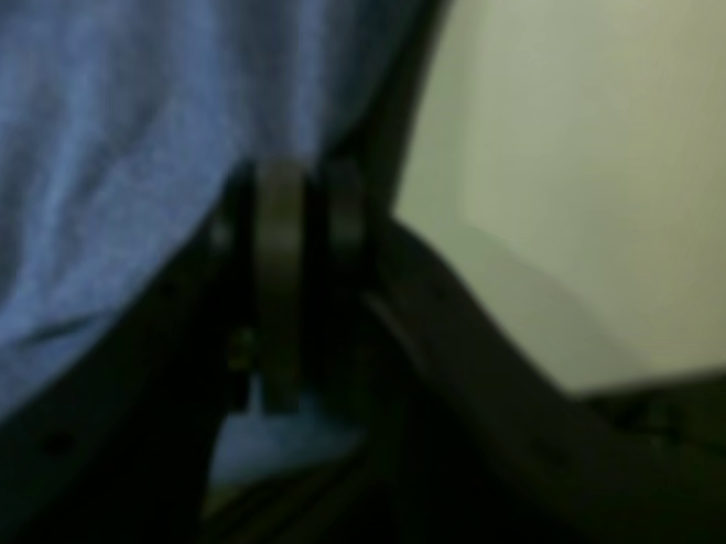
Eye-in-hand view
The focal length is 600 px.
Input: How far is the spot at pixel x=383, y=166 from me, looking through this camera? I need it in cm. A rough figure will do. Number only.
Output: 12
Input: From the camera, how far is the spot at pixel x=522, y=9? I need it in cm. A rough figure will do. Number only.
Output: 11
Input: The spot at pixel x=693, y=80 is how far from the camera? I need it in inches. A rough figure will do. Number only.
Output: 4
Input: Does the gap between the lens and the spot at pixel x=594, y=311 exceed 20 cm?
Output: No
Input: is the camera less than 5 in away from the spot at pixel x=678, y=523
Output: Yes
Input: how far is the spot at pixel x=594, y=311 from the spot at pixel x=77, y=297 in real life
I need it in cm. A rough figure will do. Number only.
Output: 13
